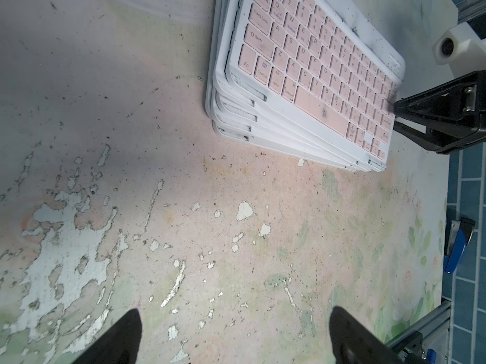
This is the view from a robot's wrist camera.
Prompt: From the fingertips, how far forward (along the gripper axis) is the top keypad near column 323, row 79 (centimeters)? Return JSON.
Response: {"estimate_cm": 17.5}

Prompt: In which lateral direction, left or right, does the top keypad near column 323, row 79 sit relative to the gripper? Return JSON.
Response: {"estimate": "right"}

